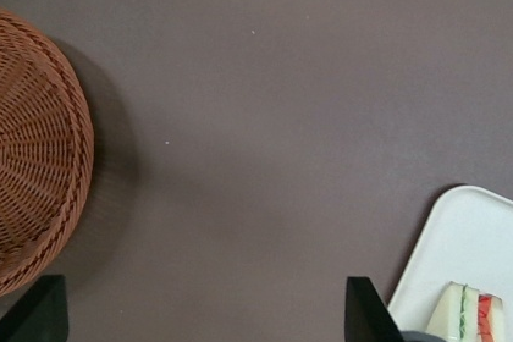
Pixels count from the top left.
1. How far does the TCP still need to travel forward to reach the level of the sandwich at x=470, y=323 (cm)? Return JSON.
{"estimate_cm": 22.7}
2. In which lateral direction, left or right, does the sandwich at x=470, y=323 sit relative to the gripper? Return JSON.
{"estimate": "right"}
